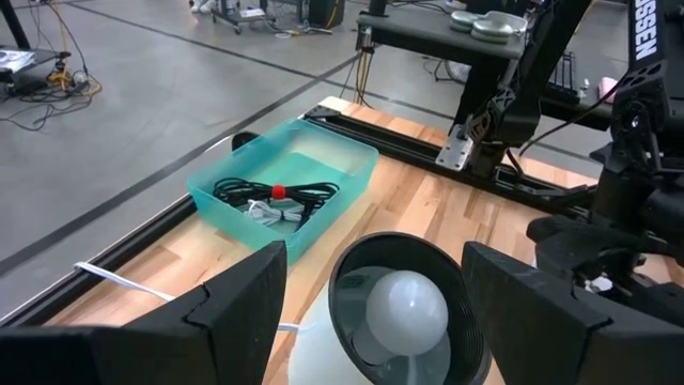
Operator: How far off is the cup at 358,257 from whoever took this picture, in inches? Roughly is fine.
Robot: Approx. 9 inches
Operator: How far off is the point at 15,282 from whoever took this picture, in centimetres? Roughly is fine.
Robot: Approx. 133 centimetres
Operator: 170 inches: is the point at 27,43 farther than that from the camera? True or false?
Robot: False
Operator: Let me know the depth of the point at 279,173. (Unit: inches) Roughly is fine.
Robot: Approx. 24 inches
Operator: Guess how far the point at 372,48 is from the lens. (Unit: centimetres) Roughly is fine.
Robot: Approx. 103 centimetres
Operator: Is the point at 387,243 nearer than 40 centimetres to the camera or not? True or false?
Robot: True
